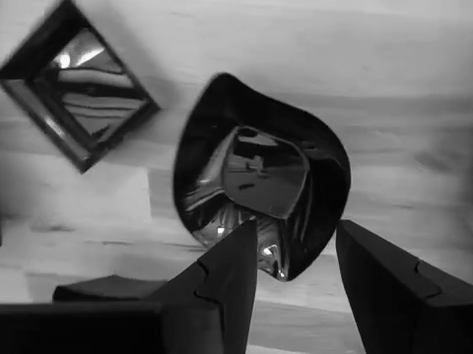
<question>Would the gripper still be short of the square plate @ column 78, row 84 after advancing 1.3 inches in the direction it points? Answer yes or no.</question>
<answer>Yes.</answer>
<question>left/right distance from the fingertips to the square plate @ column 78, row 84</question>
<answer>Roughly 4.4 inches to the left.</answer>
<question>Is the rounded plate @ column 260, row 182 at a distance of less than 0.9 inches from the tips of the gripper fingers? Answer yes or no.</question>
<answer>No.</answer>
